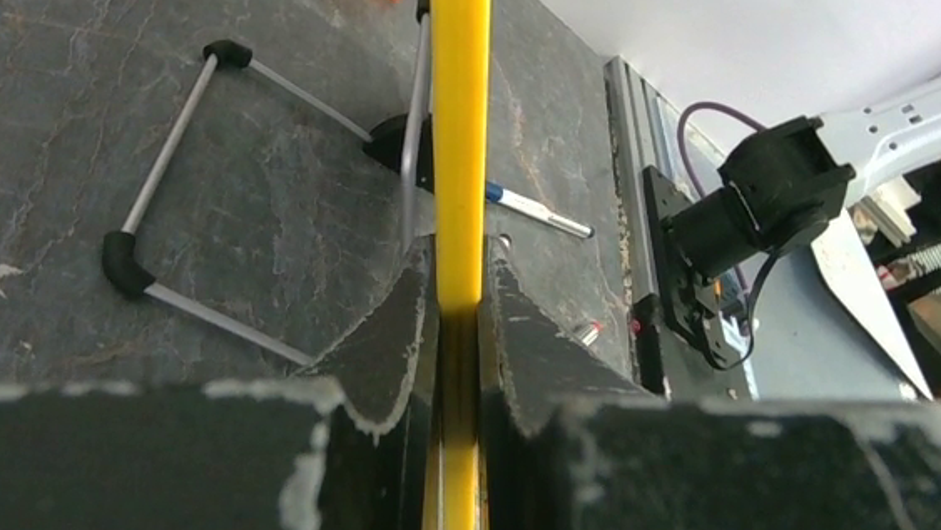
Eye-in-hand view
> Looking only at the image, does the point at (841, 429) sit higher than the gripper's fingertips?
No.
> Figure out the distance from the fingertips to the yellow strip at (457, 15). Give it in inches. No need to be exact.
Estimated at 3 inches.
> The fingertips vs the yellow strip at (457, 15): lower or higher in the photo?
The fingertips are lower in the photo.
